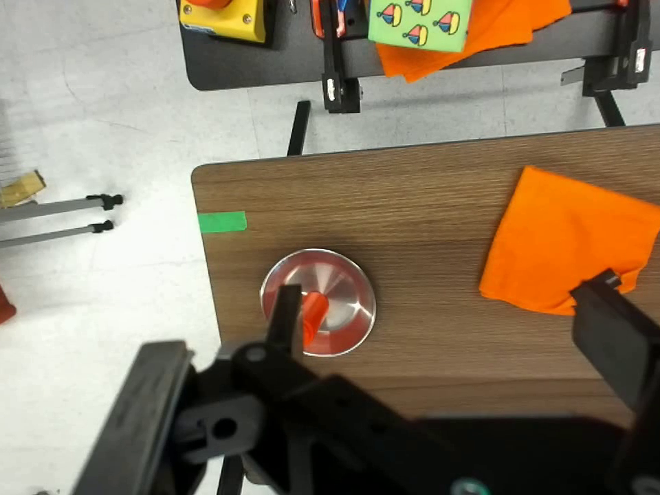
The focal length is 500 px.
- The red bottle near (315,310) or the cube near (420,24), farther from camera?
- the red bottle
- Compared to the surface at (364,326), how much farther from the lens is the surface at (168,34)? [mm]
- 676 millimeters
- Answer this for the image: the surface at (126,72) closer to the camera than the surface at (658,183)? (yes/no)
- no
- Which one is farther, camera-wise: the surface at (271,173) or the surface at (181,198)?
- the surface at (181,198)
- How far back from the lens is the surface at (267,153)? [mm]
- 1331 millimeters
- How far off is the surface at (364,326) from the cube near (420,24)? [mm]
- 344 millimeters
